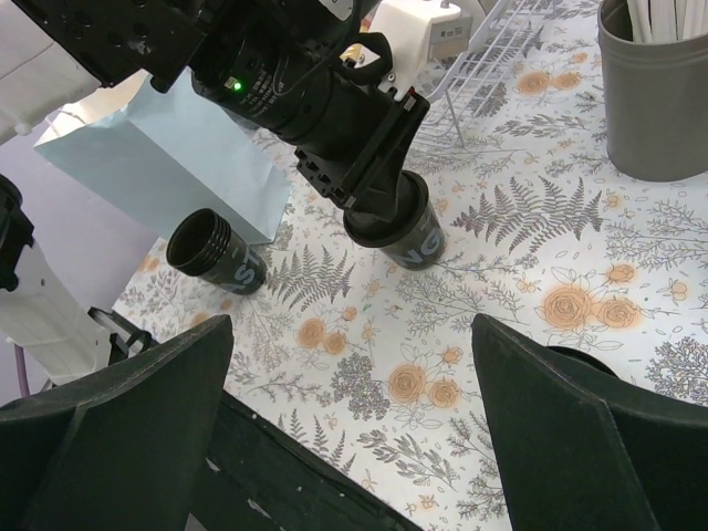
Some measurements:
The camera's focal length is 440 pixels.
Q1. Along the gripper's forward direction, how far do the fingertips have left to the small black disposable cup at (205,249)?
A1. 281 millimetres.

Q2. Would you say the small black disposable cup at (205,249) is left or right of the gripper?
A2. Left.

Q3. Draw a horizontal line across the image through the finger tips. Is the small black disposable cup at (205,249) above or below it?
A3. Above.

